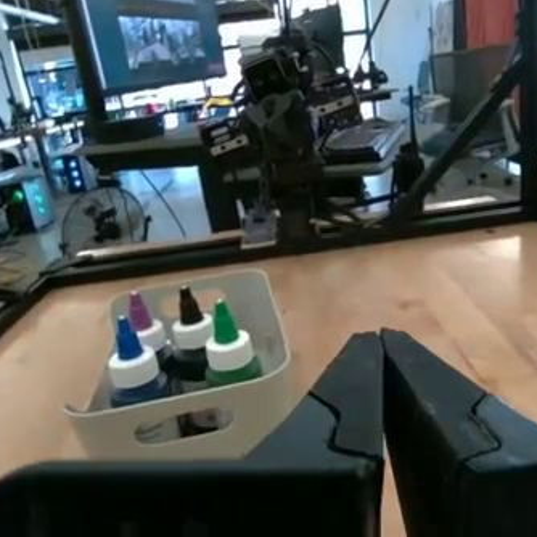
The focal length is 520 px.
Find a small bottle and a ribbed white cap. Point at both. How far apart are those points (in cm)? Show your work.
Small bottle: at (134, 370), depth ~ 30.2 cm
Ribbed white cap: at (230, 357), depth ~ 30.4 cm
Offset across the image ~ 5.6 cm
Depth offset = 30.4 - 30.2 = 0.2 cm
Total distance = sqrt(offset across the image**2 + depth offset**2) = sqrt(5.6**2 + 0.2**2) = 5.6 cm
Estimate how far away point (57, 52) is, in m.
4.59
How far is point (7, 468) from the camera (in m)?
0.38
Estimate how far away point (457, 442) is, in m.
0.06
